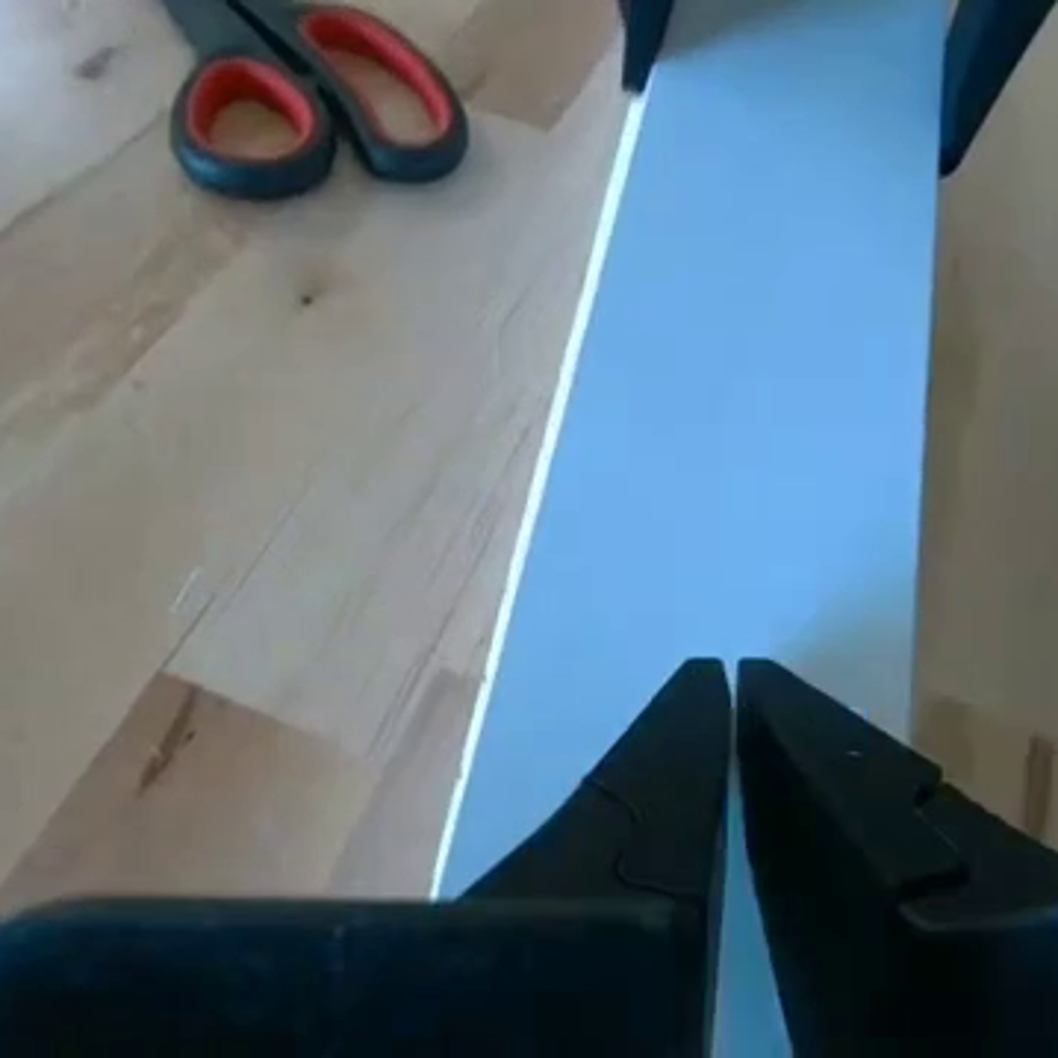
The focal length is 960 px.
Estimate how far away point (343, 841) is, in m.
0.157
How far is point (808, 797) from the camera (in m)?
0.075
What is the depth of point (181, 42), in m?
0.262
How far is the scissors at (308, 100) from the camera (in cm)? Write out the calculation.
Physical size ≈ 7.1 cm
Edges: (175, 100), (461, 100)
Apparent size = 461 - 175 = 286 px
Depth = focal length * physical size / apparent size = 960 * 7.1 / 286 = 23.8 cm
